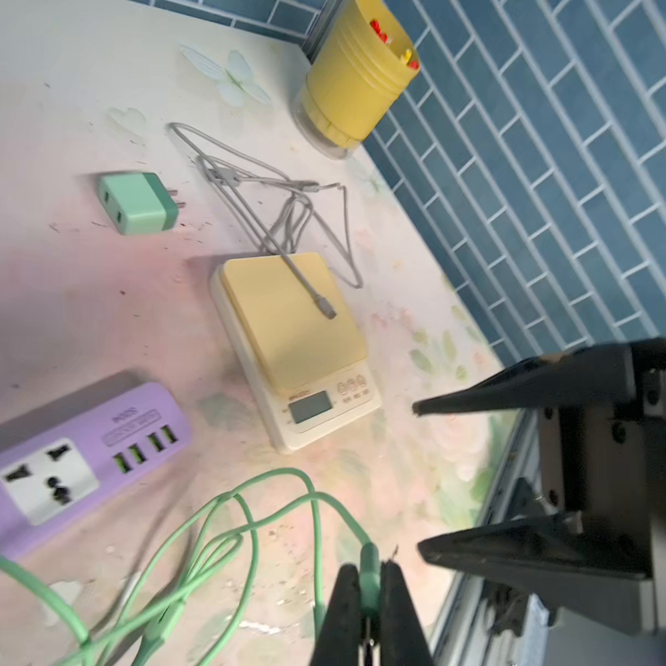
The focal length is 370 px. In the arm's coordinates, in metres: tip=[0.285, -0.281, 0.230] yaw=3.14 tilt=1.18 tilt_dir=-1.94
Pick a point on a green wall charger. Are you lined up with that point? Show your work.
Green wall charger: at (137, 202)
Where the gripper would land if it went straight down: (141, 594)
Error right in the image ≈ -0.086 m
Error up in the image ≈ 0.253 m
Image right, in the arm's axes = (cos(yaw), sin(yaw)) = (cos(3.14), sin(3.14)) = (-1.000, 0.002)
Image up, in the arm's axes = (-sin(yaw), cos(yaw)) = (-0.002, -1.000)
Move = error right * image right + error up * image up = -0.086 * (-1.000, 0.002) + 0.253 * (-0.002, -1.000) = (0.085, -0.253) m
Goal = tip + move = (0.285, -0.281) + (0.085, -0.253) = (0.370, -0.534) m
Length of the move = sqrt(0.085^2 + (-0.253)^2) = 0.267 m
Lined up (within 0.02 m)? 0.267 >= 0.02, so no
